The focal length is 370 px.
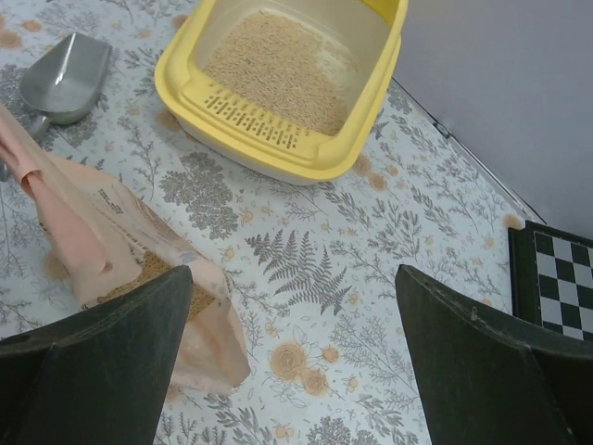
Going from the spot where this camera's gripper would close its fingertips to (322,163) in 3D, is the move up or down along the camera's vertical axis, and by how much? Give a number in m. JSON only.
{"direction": "up", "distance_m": 0.096}

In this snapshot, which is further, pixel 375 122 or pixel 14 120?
pixel 375 122

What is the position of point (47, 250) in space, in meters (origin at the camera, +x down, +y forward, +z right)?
(0.028, 0.417, -0.288)

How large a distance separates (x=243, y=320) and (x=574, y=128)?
556mm

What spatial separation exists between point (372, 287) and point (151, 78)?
440 mm

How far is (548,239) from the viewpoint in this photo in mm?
581

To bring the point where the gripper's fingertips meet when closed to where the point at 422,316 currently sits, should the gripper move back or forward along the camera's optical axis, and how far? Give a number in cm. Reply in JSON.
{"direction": "back", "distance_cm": 3.3}

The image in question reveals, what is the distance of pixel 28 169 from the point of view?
0.16m

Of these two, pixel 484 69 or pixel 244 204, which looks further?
pixel 484 69

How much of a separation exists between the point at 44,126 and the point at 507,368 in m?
0.53

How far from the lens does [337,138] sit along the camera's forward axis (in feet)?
1.48

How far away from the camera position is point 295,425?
0.42 meters

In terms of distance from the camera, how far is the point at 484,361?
7.9 cm

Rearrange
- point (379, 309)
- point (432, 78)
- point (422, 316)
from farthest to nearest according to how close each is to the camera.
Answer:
point (432, 78), point (379, 309), point (422, 316)

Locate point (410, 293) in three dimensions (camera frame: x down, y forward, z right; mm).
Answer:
(24, 130, 41)

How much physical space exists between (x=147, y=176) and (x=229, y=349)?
1.003ft

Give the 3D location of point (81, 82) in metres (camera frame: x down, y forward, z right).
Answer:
(-0.198, 0.497, -0.298)

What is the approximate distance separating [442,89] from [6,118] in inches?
25.46

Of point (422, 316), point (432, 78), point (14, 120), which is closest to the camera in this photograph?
point (422, 316)

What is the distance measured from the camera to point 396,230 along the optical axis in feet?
1.82

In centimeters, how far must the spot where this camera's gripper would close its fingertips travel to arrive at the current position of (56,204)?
11.8

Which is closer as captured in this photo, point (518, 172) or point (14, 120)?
point (14, 120)

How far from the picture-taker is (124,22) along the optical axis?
0.55 metres

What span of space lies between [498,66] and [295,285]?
458mm

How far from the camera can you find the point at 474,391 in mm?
83

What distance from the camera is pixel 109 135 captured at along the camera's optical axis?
48.4 centimetres

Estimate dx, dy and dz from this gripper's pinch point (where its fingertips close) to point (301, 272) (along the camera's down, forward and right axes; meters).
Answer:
(0.042, 0.342, 0.008)
